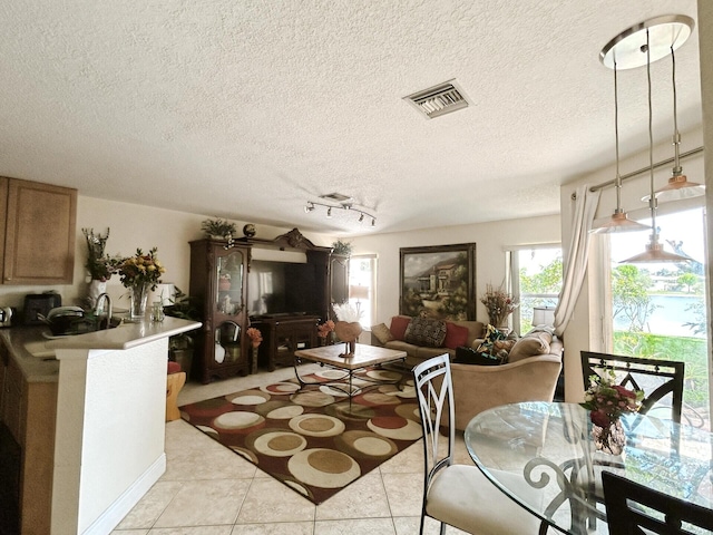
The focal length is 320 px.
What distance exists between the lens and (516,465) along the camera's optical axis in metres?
1.42

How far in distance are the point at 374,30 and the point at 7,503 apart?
10.3 feet

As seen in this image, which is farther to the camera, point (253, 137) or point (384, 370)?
point (384, 370)

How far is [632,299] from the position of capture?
2715 mm

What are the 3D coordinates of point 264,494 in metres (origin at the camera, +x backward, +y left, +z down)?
(-2.07, 0.59, 1.46)

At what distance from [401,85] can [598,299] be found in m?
2.66

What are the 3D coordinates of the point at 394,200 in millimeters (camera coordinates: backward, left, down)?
(-3799, -454, -797)

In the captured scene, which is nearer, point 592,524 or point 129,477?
point 592,524

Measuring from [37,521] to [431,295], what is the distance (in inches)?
196

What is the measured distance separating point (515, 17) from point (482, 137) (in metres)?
1.02

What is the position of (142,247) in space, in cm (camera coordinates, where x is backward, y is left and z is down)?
(-419, 280, -25)

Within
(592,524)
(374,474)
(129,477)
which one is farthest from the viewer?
(374,474)

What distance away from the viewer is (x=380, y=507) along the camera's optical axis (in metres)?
1.97

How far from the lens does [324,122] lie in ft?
6.50

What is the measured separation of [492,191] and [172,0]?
10.1ft

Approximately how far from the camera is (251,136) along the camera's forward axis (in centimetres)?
219

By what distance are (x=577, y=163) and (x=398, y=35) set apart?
2.14 m

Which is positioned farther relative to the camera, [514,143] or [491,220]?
[491,220]

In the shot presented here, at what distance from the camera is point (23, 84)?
63.6 inches

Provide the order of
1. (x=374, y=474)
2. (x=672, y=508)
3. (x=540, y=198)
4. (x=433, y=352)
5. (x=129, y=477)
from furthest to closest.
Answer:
1. (x=433, y=352)
2. (x=540, y=198)
3. (x=374, y=474)
4. (x=129, y=477)
5. (x=672, y=508)

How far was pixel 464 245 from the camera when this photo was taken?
5.30 m

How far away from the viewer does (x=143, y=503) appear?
1.99 meters

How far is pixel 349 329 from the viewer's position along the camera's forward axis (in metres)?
3.82
